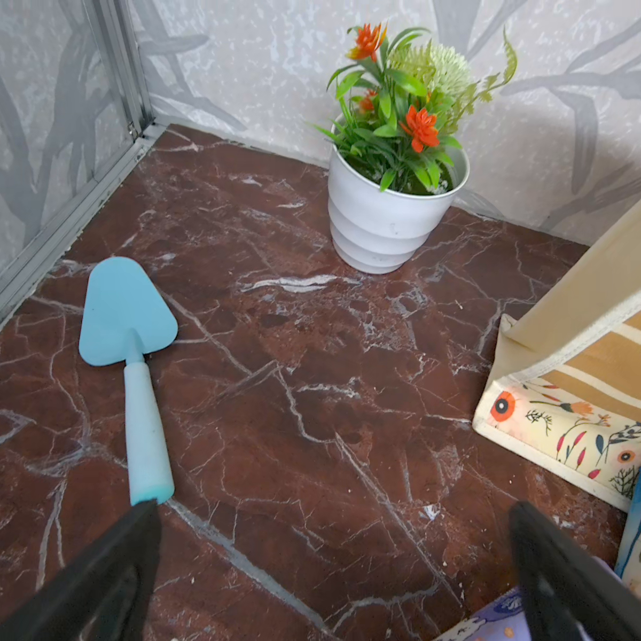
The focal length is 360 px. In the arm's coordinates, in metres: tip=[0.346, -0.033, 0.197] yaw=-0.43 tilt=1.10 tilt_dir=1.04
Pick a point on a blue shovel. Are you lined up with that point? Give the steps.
Blue shovel: pixel (129, 317)
Spot straight below the gripper: (284, 565)
Gap right in the picture ≈ -0.146 m
Gap up in the picture ≈ 0.164 m
Picture right, in the arm's axes = (cos(yaw), sin(yaw)) = (cos(-0.43), sin(-0.43)) = (0.909, -0.417)
Picture up, in the arm's axes = (-sin(yaw), cos(yaw)) = (0.417, 0.909)
Move = gap right × picture right + gap up × picture up = -0.146 × (0.909, -0.417) + 0.164 × (0.417, 0.909) = (-0.064, 0.210) m
Goal = tip + move = (0.346, -0.033) + (-0.064, 0.210) = (0.282, 0.177) m
Distance to move = √((-0.064)² + 0.210²) = 0.220 m
Lined up (within 0.02 m)? 0.220 ≥ 0.02, so no
